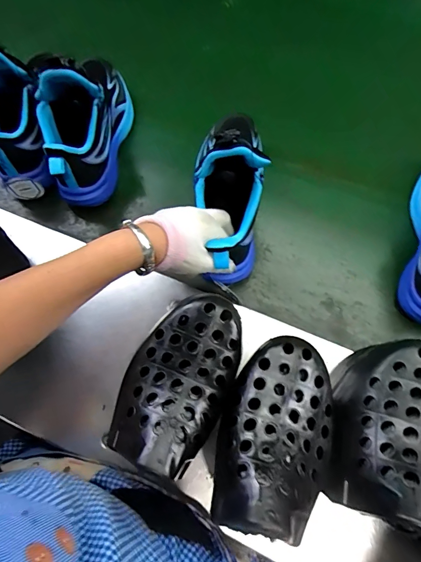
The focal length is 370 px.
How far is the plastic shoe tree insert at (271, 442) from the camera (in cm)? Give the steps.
Edges: (300, 338), (249, 534)
Actual size across the view: about 14.6 cm
Apparent size = sqrt((300 - 249)^2 + (534 - 338)^2) = 203 px
Distance from the camera = focal length * actual size / apparent size = 370 * 14.6 / 203 = 26.6 cm
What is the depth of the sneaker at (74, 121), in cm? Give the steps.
Edges: (70, 58), (95, 207)
Actual size across the view: about 20.7 cm
Apparent size = sqrt((95 - 70)^2 + (207 - 58)^2) = 151 px
Distance from the camera = focal length * actual size / apparent size = 370 * 20.7 / 151 = 50.7 cm
